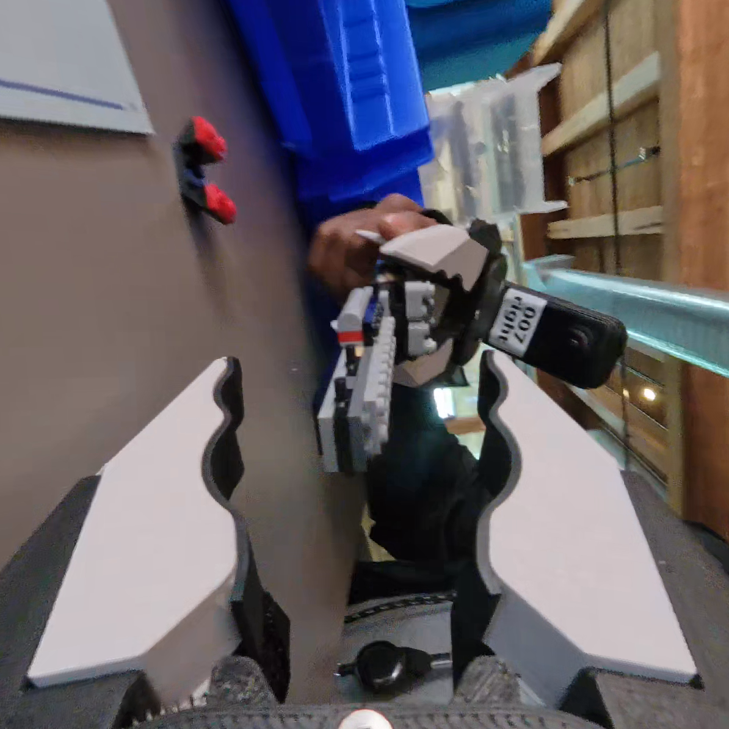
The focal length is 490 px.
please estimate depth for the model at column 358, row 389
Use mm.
135
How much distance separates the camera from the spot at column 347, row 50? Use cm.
40.0
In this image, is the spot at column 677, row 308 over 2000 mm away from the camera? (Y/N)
Y
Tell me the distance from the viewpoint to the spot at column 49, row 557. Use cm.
7.2
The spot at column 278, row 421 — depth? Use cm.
24.1
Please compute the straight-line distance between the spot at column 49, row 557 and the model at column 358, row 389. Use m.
0.081
